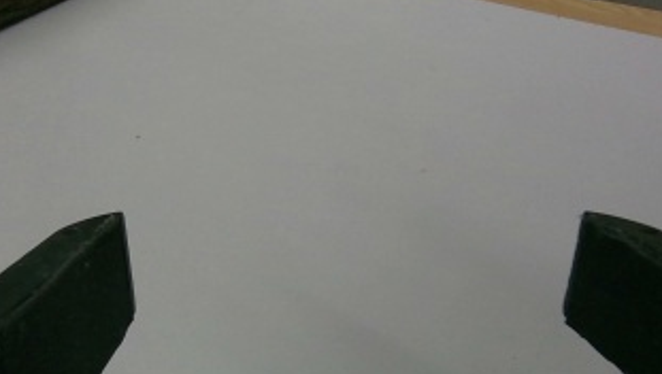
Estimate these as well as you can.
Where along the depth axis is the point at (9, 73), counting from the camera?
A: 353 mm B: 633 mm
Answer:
A: 353 mm
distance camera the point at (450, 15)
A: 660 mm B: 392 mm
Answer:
B: 392 mm
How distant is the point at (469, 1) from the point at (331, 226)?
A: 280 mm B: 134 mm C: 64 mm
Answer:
A: 280 mm
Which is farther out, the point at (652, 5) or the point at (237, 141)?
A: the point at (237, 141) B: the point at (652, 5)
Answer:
B: the point at (652, 5)
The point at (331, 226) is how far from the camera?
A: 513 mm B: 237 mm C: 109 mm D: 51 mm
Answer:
B: 237 mm
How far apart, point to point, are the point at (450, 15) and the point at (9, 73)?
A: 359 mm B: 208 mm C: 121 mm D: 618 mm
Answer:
A: 359 mm
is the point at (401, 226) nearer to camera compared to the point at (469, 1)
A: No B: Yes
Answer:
B: Yes
